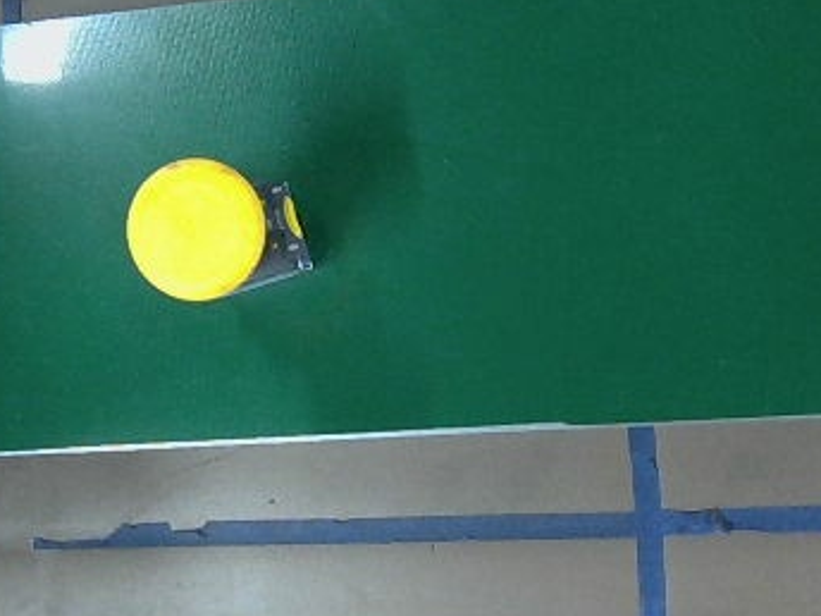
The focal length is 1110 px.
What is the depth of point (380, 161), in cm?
36.7
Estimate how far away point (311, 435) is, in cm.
37.1
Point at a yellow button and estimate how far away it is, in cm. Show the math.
Pixel: (196, 237)
Edge pixels: (196, 158), (196, 299)
Apparent size = 299 − 158 = 141 px
True size ≈ 3.9 cm
Distance = focal length × true size ÷ apparent size = 1110 × 3.9 ÷ 141 = 30.7 cm
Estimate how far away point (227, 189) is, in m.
0.306
